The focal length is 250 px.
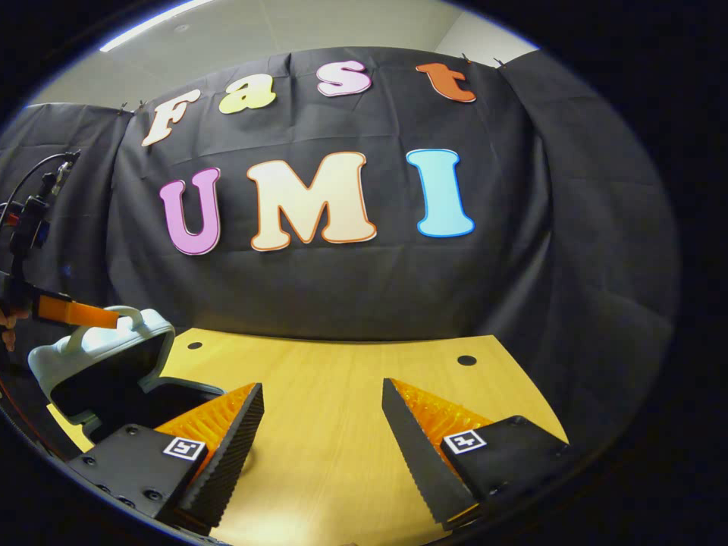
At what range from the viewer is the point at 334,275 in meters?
0.68

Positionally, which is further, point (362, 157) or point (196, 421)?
point (362, 157)

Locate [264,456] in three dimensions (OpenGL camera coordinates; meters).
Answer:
(-0.146, -0.349, -0.265)

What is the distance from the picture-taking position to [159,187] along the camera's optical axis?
58.0 centimetres

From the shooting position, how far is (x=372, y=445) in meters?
0.32

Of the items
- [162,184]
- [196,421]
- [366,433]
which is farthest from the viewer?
[162,184]

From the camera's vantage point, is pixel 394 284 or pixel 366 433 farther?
pixel 394 284

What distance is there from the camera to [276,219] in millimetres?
636

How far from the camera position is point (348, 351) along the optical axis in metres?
0.65

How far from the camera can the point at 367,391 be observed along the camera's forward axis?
47.7 cm

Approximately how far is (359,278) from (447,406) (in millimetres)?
581

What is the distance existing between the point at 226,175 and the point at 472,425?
32.07 inches

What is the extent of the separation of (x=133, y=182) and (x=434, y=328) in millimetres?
1290

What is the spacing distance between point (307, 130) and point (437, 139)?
403mm

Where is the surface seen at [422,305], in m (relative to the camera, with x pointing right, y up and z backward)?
(0.175, -0.109, -0.701)

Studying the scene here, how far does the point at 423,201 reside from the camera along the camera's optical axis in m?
0.65

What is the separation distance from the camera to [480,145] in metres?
0.63

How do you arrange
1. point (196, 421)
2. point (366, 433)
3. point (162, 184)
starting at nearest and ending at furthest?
point (196, 421) → point (366, 433) → point (162, 184)

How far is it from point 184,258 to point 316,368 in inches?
22.94

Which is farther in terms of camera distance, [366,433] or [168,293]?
[168,293]

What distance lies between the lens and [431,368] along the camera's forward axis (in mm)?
562

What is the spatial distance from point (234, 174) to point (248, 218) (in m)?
0.17

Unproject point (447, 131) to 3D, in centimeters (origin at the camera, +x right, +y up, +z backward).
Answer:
(29.3, 50.9, -62.3)
